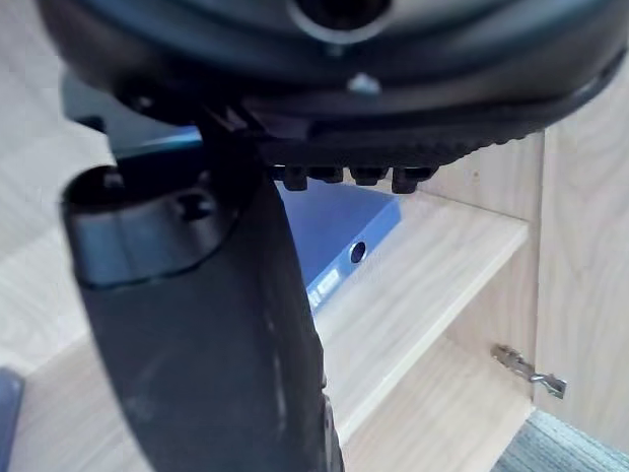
[request] I'd like the distance from the camera to the spot at pixel x=383, y=352.
[reply] Relative to the camera, the spot at pixel x=383, y=352 sits at a depth of 22.6 cm.
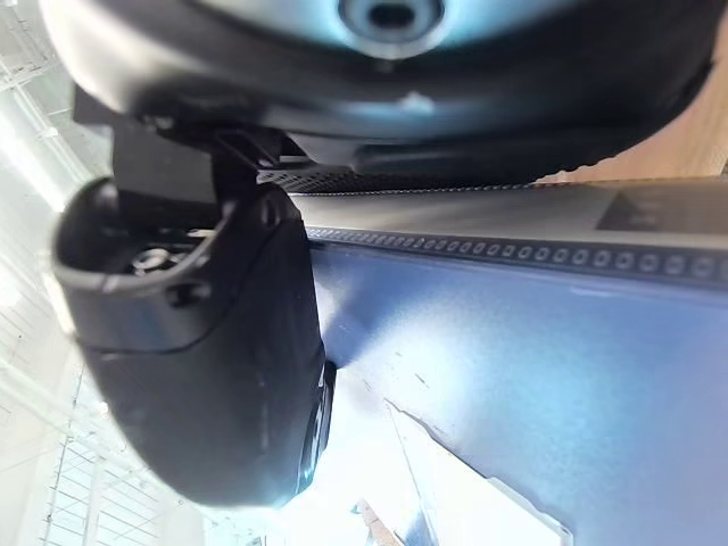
[request] I'd like the distance from the camera to the spot at pixel x=238, y=481.
[reply] Relative to the camera, the spot at pixel x=238, y=481 sits at a depth of 8.2 cm.
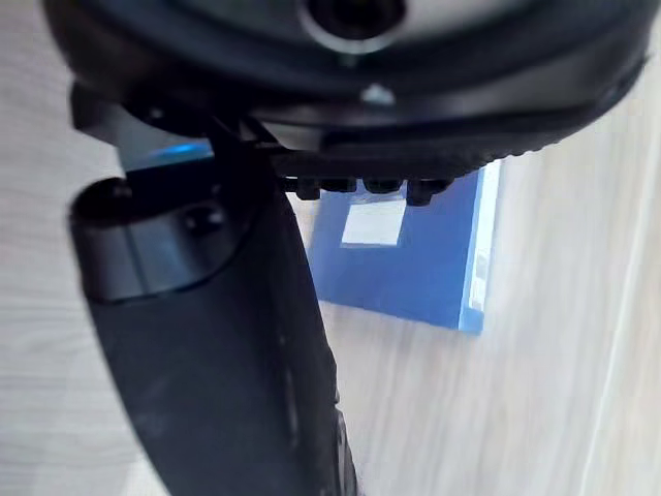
[request] I'd like the distance from the camera to the spot at pixel x=288, y=208.
[reply] Relative to the camera, the spot at pixel x=288, y=208 sits at a depth of 7.1 cm.
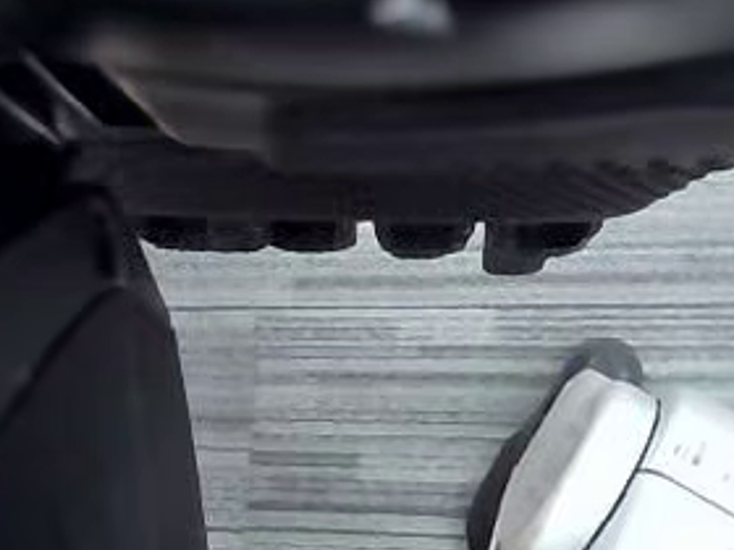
[request] I'd like the distance from the camera to the spot at pixel x=32, y=383.
[reply] Relative to the camera, the spot at pixel x=32, y=383 sits at a depth of 5.0 cm.
